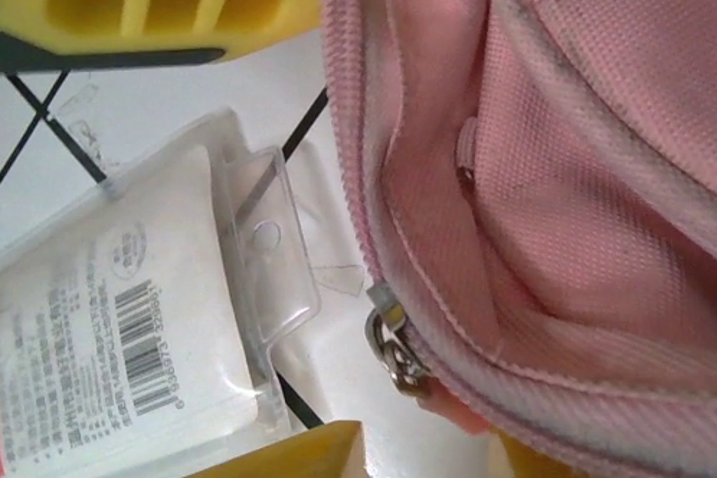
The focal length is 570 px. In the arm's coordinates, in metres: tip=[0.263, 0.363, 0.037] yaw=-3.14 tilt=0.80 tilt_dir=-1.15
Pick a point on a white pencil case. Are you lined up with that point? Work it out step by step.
White pencil case: at (82, 349)
Where the gripper would land, going straight down: (473, 436)
Error right in the picture ≈ -0.105 m
Error up in the picture ≈ 0.021 m
Picture right, in the arm's axes = (cos(yaw), sin(yaw)) = (cos(-3.14), sin(-3.14)) = (-1.000, -0.002)
Picture up, in the arm's axes = (-sin(yaw), cos(yaw)) = (0.002, -1.000)
Move = error right × picture right + error up × picture up = -0.105 × (-1.000, -0.002) + 0.021 × (0.002, -1.000) = (0.105, -0.021) m
New position = tip + move = (0.263, 0.363) + (0.105, -0.021) = (0.368, 0.342) m
Distance to move = √(0.105² + (-0.021)²) = 0.107 m
Lined up (within 0.02 m)? 0.107 ≥ 0.02, so no
